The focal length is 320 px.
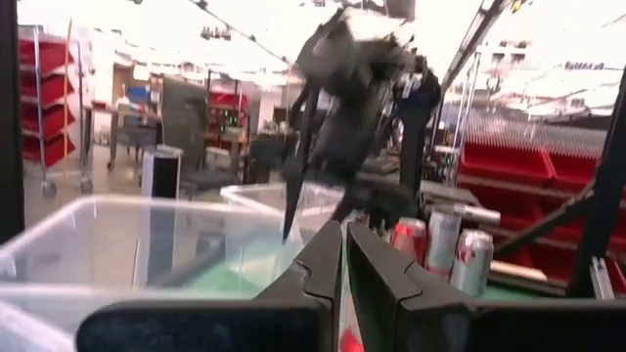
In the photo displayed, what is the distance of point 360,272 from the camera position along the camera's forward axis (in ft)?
0.274

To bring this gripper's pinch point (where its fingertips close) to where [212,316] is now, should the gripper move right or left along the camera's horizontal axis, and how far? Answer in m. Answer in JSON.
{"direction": "left", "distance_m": 0.021}

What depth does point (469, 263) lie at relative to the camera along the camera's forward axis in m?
0.593

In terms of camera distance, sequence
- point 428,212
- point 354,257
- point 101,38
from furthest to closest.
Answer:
point 101,38, point 428,212, point 354,257

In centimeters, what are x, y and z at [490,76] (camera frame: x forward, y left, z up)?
(297.5, -165.5, 97.0)

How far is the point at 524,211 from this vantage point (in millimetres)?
2281

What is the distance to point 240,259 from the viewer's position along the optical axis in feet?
1.611

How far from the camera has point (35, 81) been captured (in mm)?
3238

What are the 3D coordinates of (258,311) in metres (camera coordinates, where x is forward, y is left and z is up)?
(0.035, 0.006, -0.014)

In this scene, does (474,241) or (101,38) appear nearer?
(474,241)

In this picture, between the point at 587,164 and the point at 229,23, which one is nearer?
the point at 587,164

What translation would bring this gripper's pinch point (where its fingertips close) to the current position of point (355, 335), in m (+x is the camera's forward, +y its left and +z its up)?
(0.148, -0.022, -0.109)

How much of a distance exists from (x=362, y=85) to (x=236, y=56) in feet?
17.409

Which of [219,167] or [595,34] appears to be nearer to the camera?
[595,34]

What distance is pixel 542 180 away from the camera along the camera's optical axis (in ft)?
7.131

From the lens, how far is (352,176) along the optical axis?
35.6 cm

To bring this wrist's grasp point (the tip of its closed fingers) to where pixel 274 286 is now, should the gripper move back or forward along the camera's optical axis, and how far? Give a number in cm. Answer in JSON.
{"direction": "back", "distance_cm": 4.7}

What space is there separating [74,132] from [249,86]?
2529mm

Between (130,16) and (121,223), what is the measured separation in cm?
551.8

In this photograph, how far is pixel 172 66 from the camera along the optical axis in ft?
16.496

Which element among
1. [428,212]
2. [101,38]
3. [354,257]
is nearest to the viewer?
[354,257]

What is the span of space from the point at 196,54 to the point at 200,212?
532.7 centimetres

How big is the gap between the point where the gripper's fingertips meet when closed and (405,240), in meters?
0.556

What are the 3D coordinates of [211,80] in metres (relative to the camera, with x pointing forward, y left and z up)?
(5.148, 1.694, 1.606)

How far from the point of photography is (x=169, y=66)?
5024 millimetres

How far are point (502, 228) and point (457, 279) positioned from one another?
6.437 feet

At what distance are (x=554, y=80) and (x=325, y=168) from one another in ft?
10.071
